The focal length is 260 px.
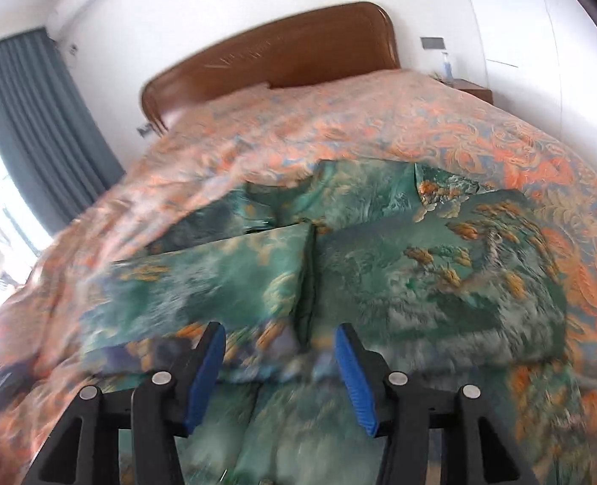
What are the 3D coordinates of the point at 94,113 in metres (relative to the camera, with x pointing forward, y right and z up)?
(1.628, -1.803, 1.223)

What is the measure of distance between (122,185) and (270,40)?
1.222 metres

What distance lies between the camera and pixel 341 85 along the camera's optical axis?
3.653 feet

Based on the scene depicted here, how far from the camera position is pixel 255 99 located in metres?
1.244

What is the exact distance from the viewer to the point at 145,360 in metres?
0.213

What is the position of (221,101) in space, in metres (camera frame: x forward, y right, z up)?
(1.306, -0.422, 0.820)

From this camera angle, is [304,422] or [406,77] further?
[406,77]

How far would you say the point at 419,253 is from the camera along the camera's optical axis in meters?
0.211

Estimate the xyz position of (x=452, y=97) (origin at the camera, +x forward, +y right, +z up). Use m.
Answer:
(0.596, 0.465, 0.435)

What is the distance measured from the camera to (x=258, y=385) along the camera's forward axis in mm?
182

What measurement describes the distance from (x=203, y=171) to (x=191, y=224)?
361 millimetres

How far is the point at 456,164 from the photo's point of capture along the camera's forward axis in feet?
1.071

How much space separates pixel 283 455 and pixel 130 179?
1.291 metres

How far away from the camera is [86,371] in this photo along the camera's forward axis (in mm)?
233

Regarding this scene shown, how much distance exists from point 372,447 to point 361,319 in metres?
0.093

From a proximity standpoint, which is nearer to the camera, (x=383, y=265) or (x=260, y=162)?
(x=383, y=265)

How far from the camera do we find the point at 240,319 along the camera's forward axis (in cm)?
21.0

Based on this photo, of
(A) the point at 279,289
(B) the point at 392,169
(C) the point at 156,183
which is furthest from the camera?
(C) the point at 156,183

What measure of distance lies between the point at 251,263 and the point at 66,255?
27.65 inches

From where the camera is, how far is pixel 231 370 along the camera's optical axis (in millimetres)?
186

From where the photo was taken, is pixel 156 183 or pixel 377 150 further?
pixel 156 183

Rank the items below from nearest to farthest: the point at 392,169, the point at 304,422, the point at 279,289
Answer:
the point at 304,422, the point at 279,289, the point at 392,169

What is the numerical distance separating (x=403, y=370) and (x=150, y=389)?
0.141 meters
